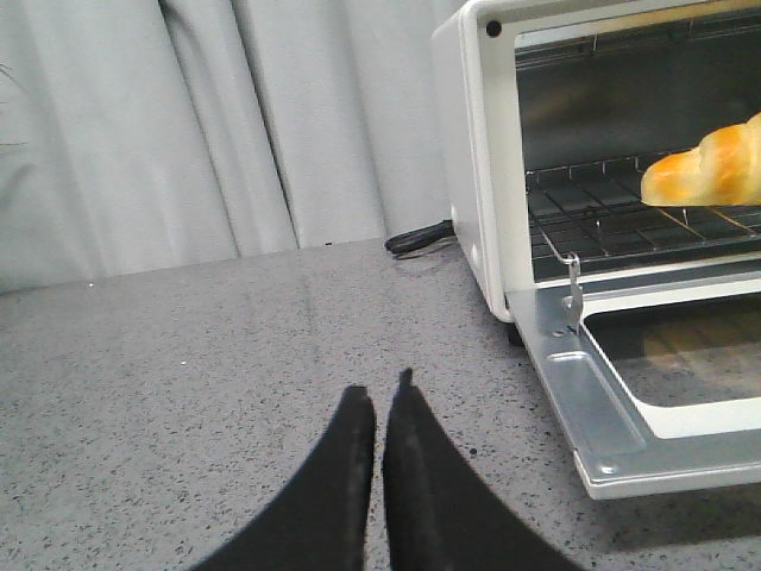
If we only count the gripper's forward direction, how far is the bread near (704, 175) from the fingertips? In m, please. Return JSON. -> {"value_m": 0.209}
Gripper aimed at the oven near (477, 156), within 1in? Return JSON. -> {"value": false}
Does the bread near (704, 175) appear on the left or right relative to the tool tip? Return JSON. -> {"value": "right"}
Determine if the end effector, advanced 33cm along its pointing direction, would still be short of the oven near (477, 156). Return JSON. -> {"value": false}
